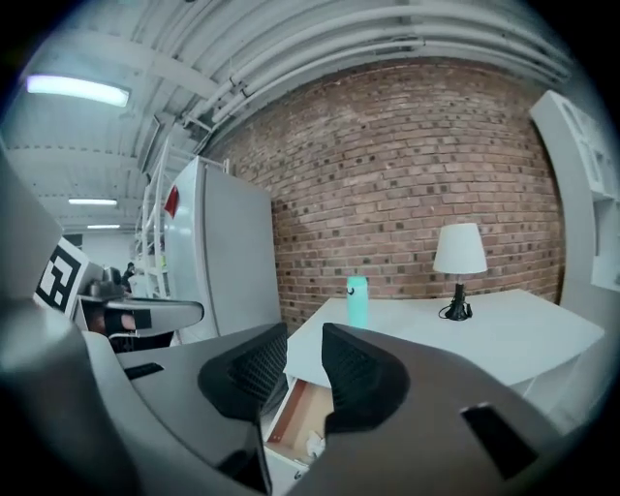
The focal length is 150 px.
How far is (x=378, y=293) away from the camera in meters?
0.765

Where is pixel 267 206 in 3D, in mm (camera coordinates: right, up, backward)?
(-273, 298, -944)

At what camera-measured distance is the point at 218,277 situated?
59.0cm

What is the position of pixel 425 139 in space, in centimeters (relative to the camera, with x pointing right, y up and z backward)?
(66.5, 63.2, -57.9)

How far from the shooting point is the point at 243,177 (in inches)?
46.19

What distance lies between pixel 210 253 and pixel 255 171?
34.17 inches

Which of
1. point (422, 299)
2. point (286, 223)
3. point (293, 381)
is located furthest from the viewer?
point (286, 223)

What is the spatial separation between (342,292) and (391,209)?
54.7 cm

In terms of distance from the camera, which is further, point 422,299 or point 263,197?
point 263,197

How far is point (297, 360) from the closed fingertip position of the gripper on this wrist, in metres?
0.375

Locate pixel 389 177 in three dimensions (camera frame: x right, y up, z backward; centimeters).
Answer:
(44.8, 40.5, -69.9)

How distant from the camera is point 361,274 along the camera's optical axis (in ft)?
2.630

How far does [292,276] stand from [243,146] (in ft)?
4.255

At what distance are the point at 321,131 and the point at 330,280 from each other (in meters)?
1.006

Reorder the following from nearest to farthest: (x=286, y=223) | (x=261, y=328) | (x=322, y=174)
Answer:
(x=261, y=328) → (x=322, y=174) → (x=286, y=223)

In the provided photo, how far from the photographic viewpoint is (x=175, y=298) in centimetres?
66.2

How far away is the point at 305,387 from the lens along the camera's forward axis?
0.448m

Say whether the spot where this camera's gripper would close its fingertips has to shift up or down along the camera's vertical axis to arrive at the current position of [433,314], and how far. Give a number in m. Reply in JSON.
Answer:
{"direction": "down", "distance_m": 0.214}

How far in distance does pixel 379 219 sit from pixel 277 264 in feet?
2.412

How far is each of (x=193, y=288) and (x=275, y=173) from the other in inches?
36.43

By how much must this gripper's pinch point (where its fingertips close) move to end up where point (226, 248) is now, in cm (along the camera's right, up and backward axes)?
(-38.1, 6.6, -53.3)

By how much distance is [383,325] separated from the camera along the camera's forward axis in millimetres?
497

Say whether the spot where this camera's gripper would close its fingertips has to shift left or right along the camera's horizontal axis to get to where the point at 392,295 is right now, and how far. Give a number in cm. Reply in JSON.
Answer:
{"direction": "right", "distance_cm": 47.3}

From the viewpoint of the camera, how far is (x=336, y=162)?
82.0 cm

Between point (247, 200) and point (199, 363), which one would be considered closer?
point (199, 363)

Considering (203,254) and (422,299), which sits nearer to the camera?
(203,254)

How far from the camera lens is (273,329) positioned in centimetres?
9.5
